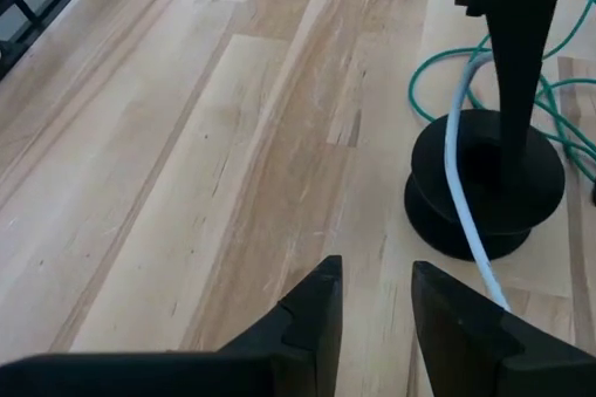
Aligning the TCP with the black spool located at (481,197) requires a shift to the right.
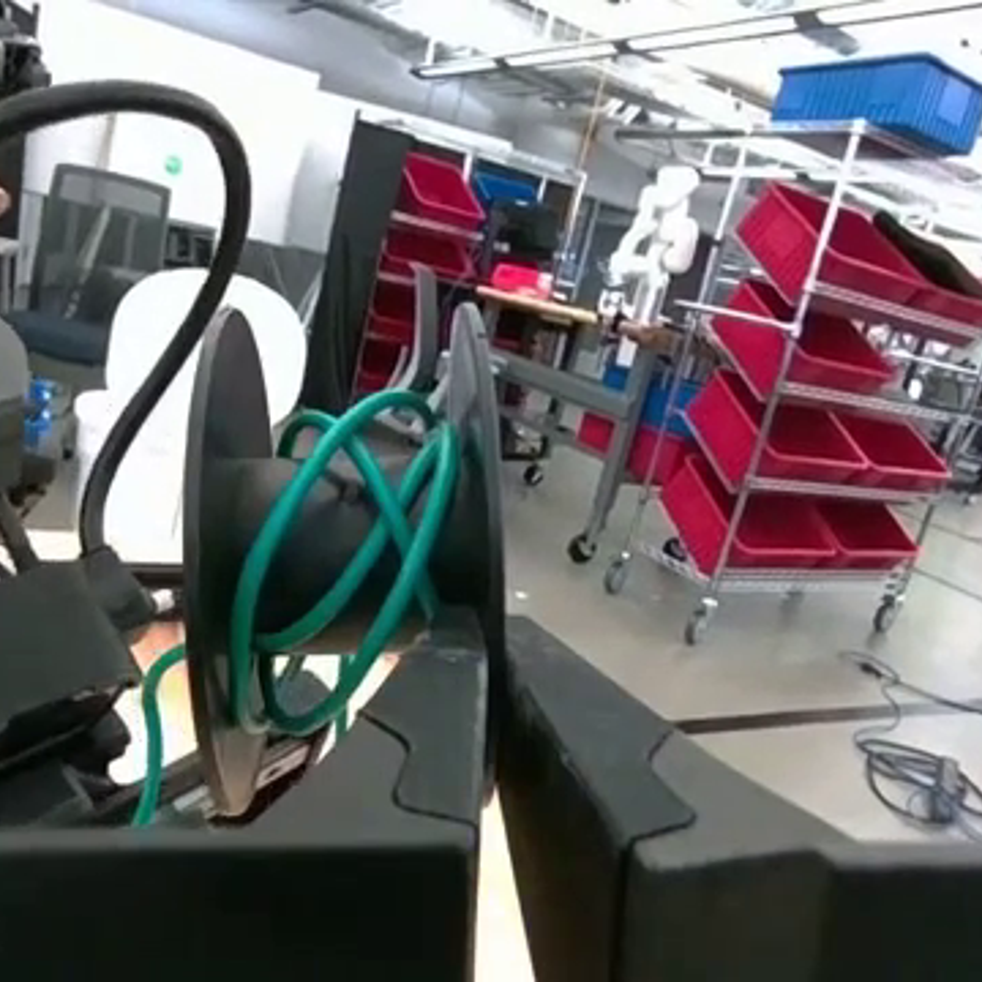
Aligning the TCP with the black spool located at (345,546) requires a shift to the left.
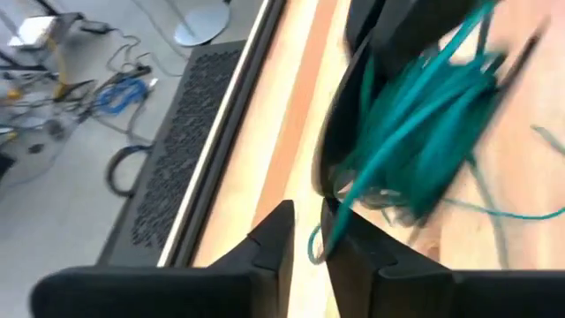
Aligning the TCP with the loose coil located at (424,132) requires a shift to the right.
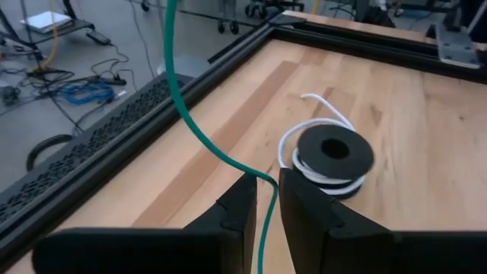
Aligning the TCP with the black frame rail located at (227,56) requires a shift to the left.
